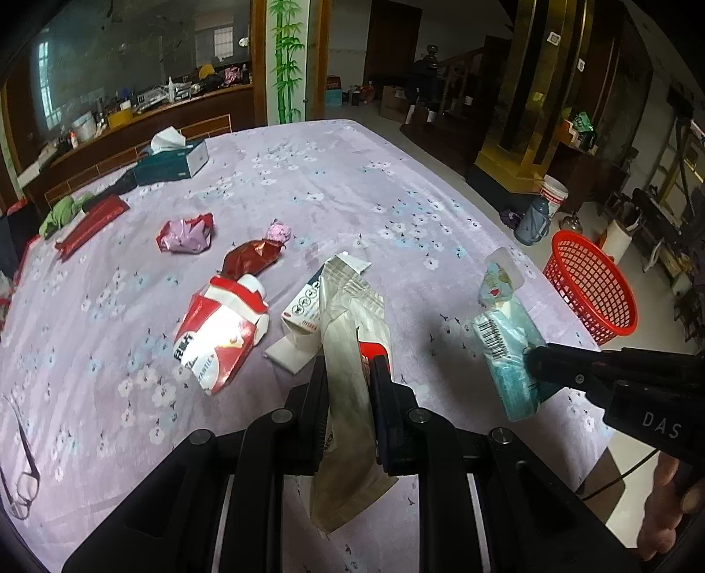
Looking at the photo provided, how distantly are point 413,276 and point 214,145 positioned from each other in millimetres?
567

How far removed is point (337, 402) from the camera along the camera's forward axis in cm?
9.7

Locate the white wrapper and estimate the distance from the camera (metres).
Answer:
(353, 397), 0.097 metres

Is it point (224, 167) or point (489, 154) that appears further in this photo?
point (489, 154)

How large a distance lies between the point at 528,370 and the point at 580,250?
40.1cm

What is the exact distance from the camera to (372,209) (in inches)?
14.39

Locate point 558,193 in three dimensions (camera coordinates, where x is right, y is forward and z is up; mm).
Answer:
(1756, 1674, 845)

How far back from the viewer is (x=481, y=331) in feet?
0.49

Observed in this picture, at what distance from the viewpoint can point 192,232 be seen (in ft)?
0.86

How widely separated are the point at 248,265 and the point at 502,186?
210.6 centimetres

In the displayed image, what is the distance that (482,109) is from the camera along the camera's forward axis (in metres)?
2.31

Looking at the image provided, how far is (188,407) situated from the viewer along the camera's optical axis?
0.18 metres

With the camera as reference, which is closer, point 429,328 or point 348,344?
point 348,344

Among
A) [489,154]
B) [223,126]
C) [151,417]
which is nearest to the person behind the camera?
[151,417]

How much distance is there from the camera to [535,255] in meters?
1.55

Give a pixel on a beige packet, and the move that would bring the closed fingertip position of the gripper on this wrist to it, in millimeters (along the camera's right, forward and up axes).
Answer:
[348, 335], offset (-1, -21, 18)

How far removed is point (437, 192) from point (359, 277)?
0.33m

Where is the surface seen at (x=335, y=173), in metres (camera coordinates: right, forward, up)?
(-0.027, 0.431, 0.205)

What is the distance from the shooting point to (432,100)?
2.48 metres

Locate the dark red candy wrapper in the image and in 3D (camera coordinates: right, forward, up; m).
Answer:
(251,260), at (-0.098, 0.254, 0.032)
